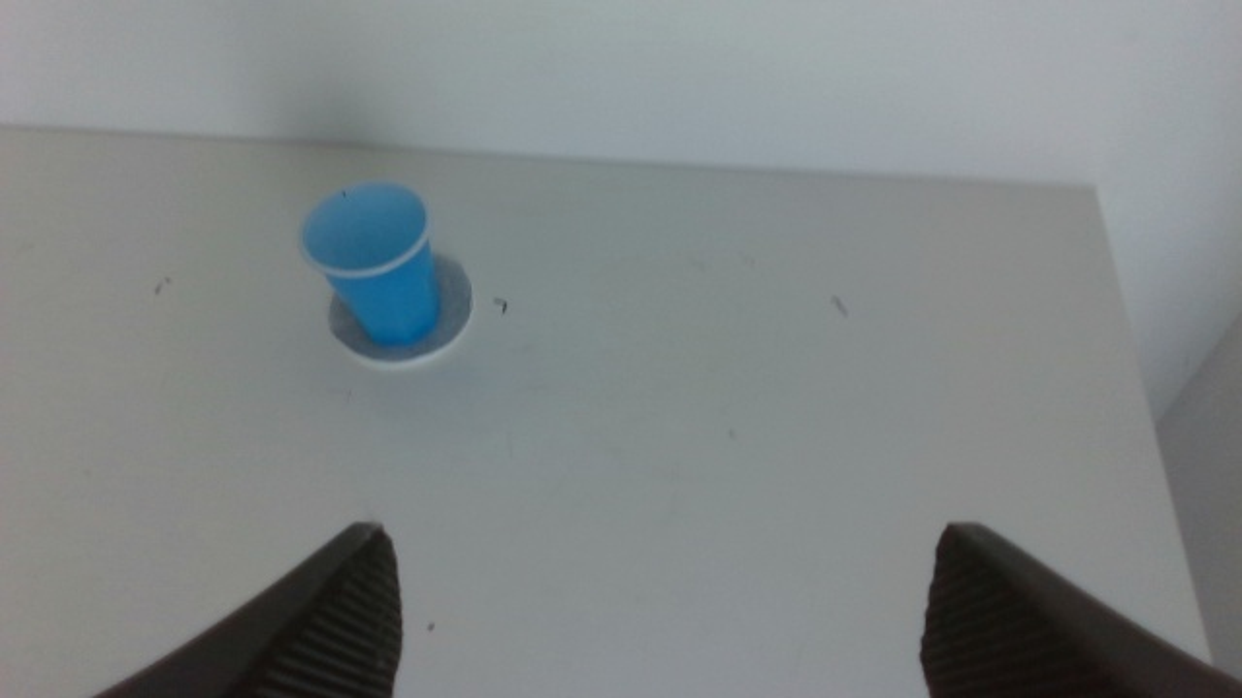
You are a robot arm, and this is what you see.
The width across the cup works out to 5.8 cm.
The estimated depth of the cup from the camera is 47.5 cm.
The longest visible dimension of the cup is 9.4 cm.
